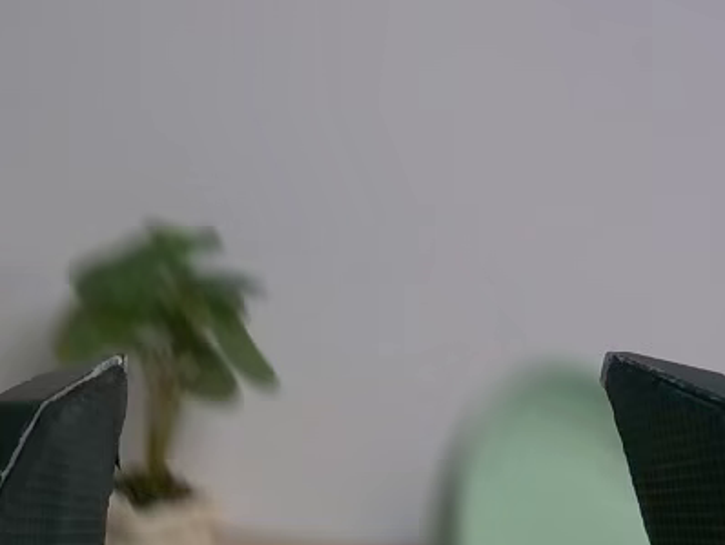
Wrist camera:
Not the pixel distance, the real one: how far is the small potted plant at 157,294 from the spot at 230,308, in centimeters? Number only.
5.8

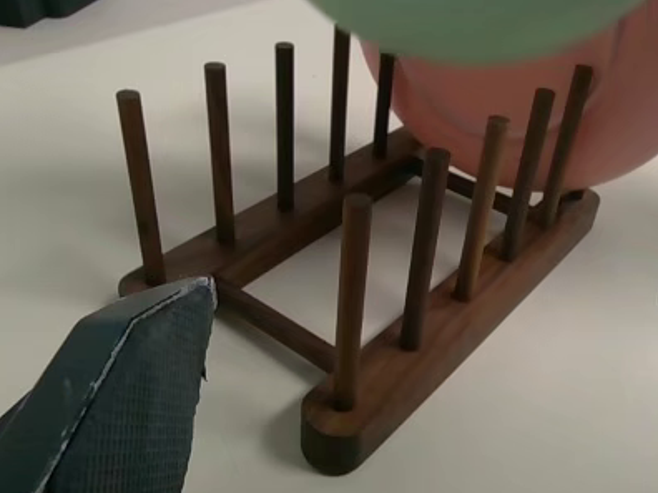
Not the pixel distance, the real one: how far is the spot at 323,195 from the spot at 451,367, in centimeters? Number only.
11.9

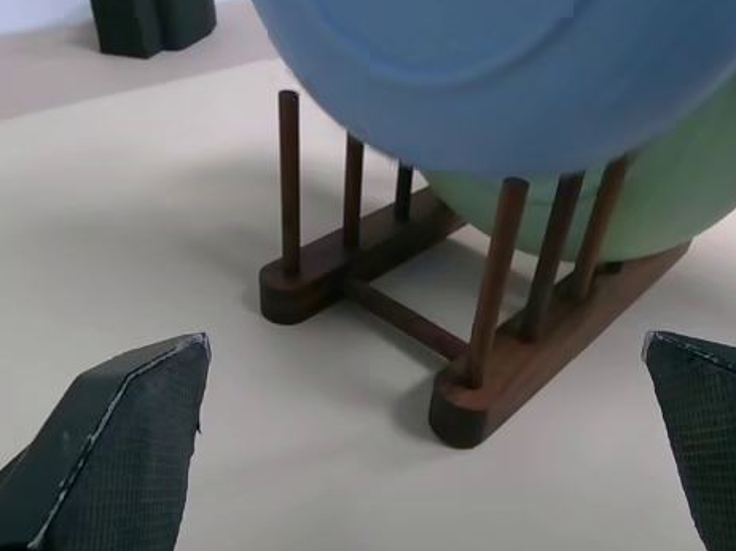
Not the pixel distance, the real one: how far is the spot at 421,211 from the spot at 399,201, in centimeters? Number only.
1.4

